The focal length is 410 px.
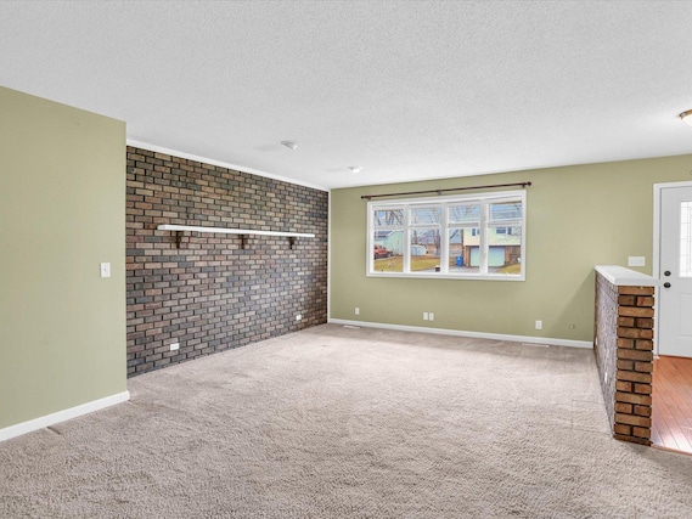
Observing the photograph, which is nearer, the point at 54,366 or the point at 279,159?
the point at 54,366

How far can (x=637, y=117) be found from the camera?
3408 mm

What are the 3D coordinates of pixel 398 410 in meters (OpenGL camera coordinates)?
(0.42, -1.21, -3.30)

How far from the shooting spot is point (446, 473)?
2.36 metres

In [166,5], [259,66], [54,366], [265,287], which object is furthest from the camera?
[265,287]

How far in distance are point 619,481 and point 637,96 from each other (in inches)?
100.0

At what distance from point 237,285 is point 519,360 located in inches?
141

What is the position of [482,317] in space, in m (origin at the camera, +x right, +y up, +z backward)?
(1.97, -0.84, -5.98)

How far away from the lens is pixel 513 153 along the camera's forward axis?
185 inches

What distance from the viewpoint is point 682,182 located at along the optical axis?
4.77 metres

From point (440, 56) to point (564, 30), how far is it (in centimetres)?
62

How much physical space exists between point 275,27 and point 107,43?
36.9 inches

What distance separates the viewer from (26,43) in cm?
218

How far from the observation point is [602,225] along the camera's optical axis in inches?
204

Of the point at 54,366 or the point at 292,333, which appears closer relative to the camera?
the point at 54,366

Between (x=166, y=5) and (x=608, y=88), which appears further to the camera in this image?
(x=608, y=88)

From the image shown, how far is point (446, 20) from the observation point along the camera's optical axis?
1984 millimetres

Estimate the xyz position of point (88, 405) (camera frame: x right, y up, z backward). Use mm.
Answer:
(-2036, -1152, -3221)

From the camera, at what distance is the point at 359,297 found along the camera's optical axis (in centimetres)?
698

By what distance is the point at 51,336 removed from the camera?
3002mm

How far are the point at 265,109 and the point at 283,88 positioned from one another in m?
0.48

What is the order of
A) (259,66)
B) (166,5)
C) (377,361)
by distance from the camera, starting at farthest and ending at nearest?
1. (377,361)
2. (259,66)
3. (166,5)

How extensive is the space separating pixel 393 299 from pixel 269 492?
15.5ft
